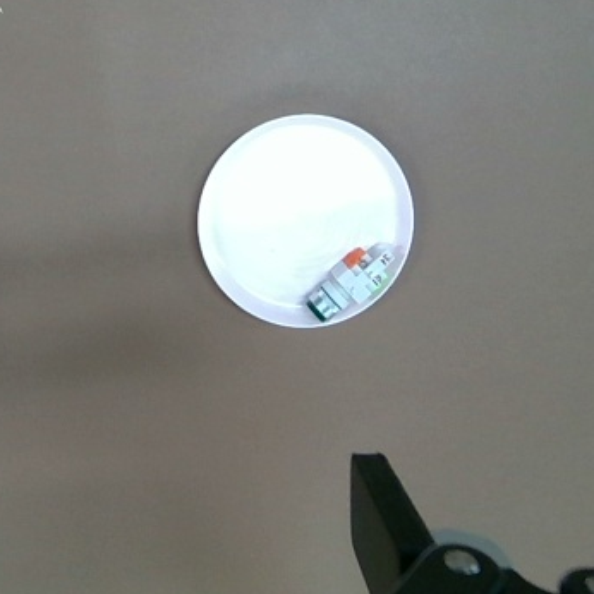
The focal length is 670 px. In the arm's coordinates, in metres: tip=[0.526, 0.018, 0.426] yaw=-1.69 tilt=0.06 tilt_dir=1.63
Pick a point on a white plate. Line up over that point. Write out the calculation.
White plate: at (304, 189)
Spot straight below the gripper: (212, 233)
Gap right in the image ~ 0.080 m
Gap up in the image ~ 0.037 m
Image right, in the arm's axes = (cos(yaw), sin(yaw)) = (cos(-1.69), sin(-1.69)) = (-0.119, -0.993)
Image up, in the arm's axes = (-sin(yaw), cos(yaw)) = (0.993, -0.119)
Move = gap right * image right + gap up * image up = 0.080 * (-0.119, -0.993) + 0.037 * (0.993, -0.119) = (0.027, -0.084) m
Goal = tip + move = (0.526, 0.018) + (0.027, -0.084) = (0.553, -0.066) m
Distance to move = sqrt(0.027**2 + (-0.084)**2) = 0.088 m
Lined up already (within 0.02 m)? 0.088 >= 0.02, so no
